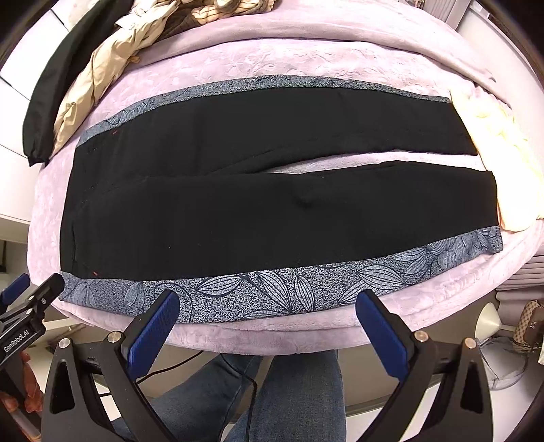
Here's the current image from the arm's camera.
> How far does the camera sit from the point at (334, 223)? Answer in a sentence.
Along the camera's viewing axis, the point at (334, 223) is 21.6 centimeters out.
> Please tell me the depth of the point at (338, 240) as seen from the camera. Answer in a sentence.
The distance from the camera to the point at (338, 240) is 21.3 centimeters.
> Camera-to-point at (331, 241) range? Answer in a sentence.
The distance from the camera to the point at (331, 241) is 21.4 centimeters.
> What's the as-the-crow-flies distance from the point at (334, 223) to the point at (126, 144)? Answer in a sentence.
Measured in 3D, the distance from the point at (334, 223) to the point at (126, 144) is 32.4 centimeters.
